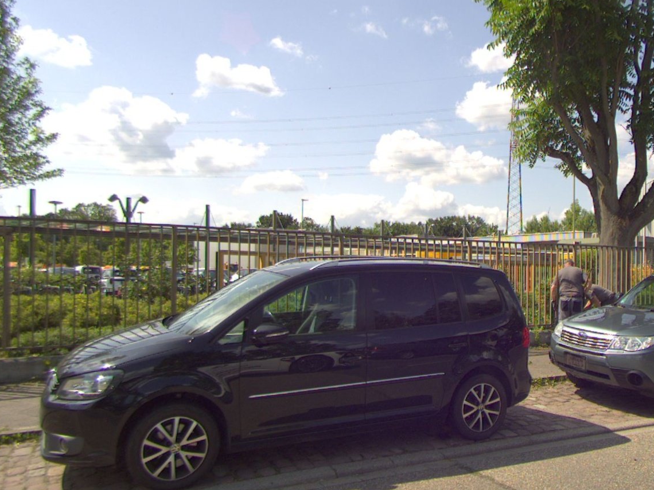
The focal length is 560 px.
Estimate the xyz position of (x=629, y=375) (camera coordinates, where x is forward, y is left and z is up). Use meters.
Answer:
(5.88, -3.41, -1.41)

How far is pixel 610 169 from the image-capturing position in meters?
12.3

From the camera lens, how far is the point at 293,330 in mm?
4540

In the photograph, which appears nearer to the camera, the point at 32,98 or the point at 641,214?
the point at 32,98

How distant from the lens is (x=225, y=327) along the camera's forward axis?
4.45 m

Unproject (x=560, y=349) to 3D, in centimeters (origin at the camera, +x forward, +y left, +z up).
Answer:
(657, -288, -124)

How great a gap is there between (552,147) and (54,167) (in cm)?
1088

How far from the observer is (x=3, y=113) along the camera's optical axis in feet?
28.2

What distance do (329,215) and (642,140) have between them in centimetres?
1266

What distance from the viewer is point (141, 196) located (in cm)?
1937

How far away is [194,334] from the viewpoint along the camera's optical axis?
14.3 feet

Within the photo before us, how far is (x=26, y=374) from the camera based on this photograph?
7.40 metres

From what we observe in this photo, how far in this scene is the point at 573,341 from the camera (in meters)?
6.42

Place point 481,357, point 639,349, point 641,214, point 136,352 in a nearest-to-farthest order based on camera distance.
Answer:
point 136,352 < point 481,357 < point 639,349 < point 641,214

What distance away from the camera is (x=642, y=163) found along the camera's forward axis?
12.6 m

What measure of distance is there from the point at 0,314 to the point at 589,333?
796cm

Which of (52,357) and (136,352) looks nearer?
(136,352)

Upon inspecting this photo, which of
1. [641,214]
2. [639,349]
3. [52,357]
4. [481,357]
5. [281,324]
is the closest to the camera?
[281,324]

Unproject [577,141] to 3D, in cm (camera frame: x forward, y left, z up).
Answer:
(1233, -575, 230)

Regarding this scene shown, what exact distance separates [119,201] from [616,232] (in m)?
14.8

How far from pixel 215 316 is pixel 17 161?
633 centimetres

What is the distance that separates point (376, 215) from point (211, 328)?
66.4 ft
